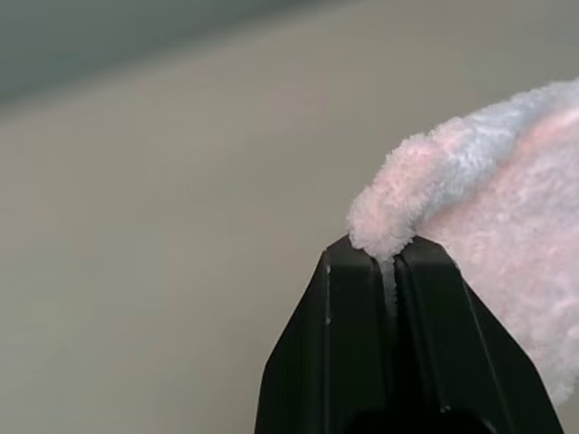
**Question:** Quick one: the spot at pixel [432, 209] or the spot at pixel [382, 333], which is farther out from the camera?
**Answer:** That would be the spot at pixel [432, 209].

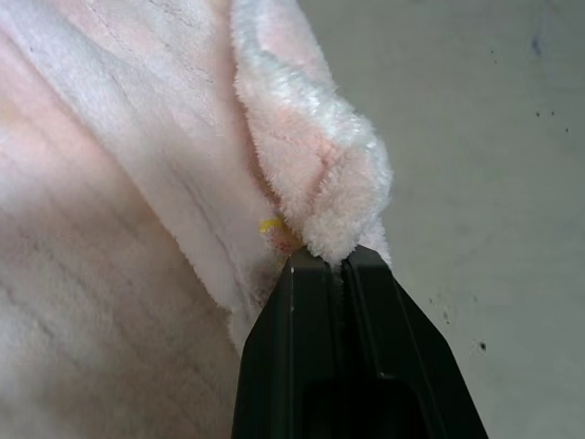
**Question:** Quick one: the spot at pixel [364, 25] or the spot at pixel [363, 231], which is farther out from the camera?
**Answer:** That would be the spot at pixel [364, 25].

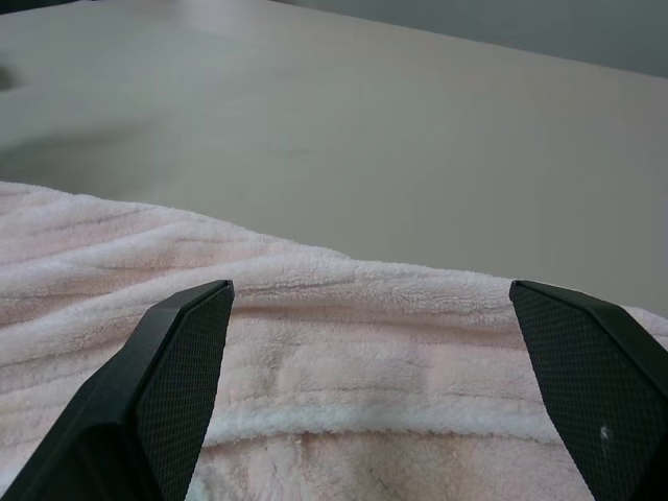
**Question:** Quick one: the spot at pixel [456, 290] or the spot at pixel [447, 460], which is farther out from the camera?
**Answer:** That would be the spot at pixel [456, 290].

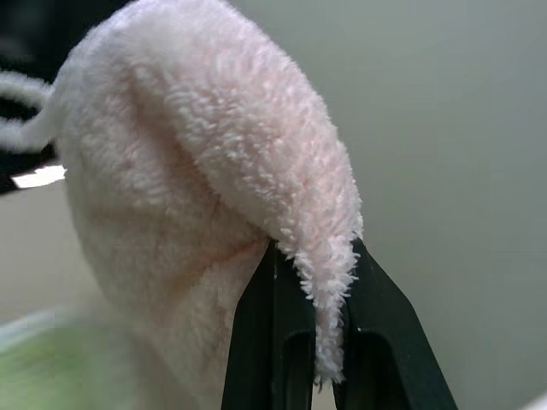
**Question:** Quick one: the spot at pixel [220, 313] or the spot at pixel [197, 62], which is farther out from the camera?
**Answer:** That would be the spot at pixel [220, 313].

